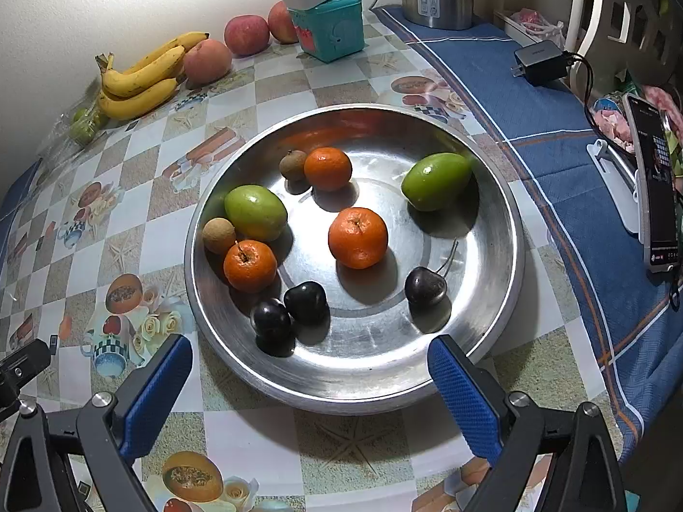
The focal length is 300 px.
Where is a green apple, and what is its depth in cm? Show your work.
Pixel: (256, 211)
Opposite edges: (242, 233), (268, 190)
Size in the image = √((268 - 242)² + (233 - 190)²) = 50 px
Real size ≈ 3.7 cm
Distance = focal length × real size / size in the image = 300 × 3.7 / 50 = 22.2 cm
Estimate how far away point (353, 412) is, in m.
0.136
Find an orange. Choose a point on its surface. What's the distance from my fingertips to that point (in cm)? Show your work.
Where the fingertips would meet: at (310, 335), depth ≈ 12.9 cm
Orange: at (358, 230), depth ≈ 17.9 cm
Ahead = object depth - fingertip depth = 17.9 - 12.9 = 5.0 cm
Right of the fingertips ≈ 3.0 cm
Down from the fingertips ≈ -5.1 cm
Distance = √(ahead² + right² + down²) = √(5.0² + 3.0² + (-5.1)²) = 7.7 cm
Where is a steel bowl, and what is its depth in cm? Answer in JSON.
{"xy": [356, 363], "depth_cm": 17.6}
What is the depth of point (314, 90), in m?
0.305
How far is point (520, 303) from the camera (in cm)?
16.5
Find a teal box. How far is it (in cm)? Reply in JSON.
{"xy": [329, 30], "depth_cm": 28.8}
